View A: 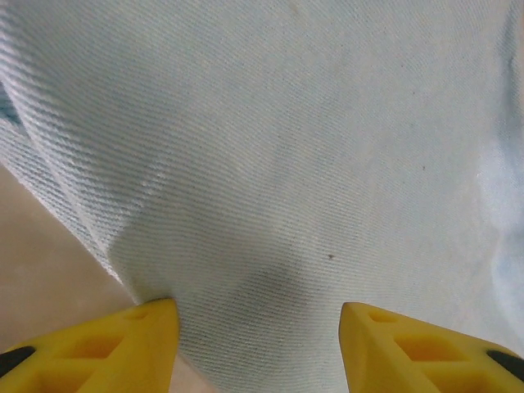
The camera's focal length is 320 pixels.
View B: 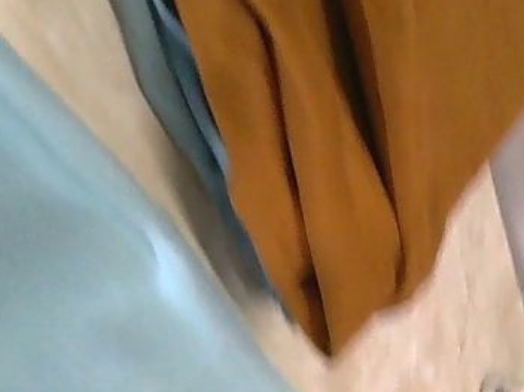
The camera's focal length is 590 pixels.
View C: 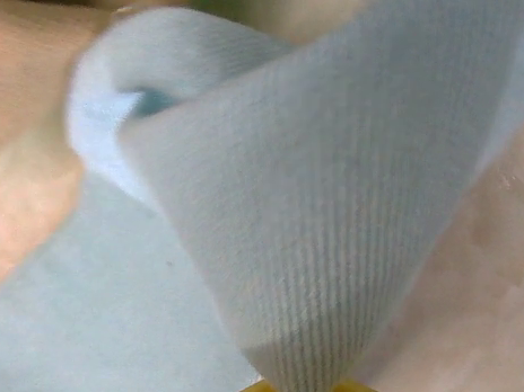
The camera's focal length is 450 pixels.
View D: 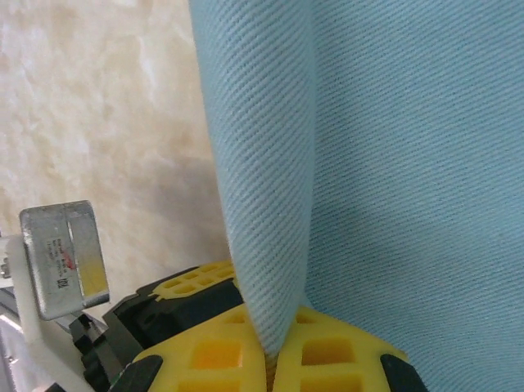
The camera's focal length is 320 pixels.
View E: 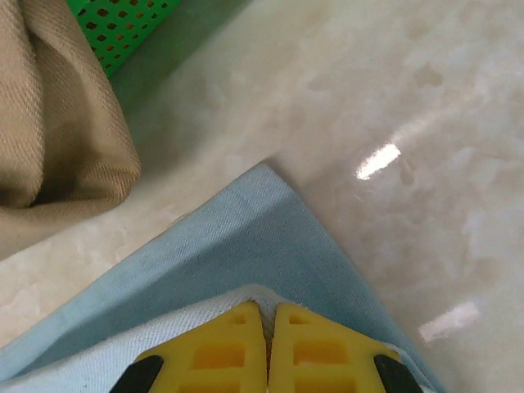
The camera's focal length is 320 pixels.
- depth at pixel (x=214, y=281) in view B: 11.8 in
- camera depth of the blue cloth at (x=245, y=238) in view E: 7.3 in
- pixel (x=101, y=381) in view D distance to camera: 5.3 in
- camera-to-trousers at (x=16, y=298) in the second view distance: 9.1 in
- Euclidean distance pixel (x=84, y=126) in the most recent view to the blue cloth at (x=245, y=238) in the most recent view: 4.0 in
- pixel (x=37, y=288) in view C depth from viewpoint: 9.3 in
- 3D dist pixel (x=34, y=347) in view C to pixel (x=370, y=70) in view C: 9.1 in
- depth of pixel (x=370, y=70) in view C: 4.1 in
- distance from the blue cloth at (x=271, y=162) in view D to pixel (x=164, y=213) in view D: 6.9 in
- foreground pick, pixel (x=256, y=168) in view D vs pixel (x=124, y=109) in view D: pixel (x=256, y=168) in view D
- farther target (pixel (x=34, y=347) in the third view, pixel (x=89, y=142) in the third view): pixel (x=34, y=347) in the third view
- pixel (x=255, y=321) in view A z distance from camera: 4.9 in
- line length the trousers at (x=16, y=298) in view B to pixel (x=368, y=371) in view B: 9.9 in
